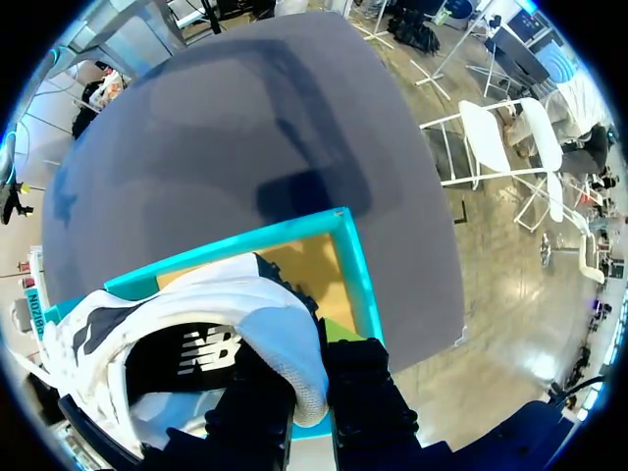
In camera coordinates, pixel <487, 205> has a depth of 113.0 centimeters.
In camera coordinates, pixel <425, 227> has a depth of 34.0 centimeters.
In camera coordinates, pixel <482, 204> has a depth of 112.9 centimeters.
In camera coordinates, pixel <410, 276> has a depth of 34.0 centimeters.
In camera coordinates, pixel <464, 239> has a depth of 112.8 centimeters.
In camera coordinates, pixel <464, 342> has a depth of 113.5 centimeters.
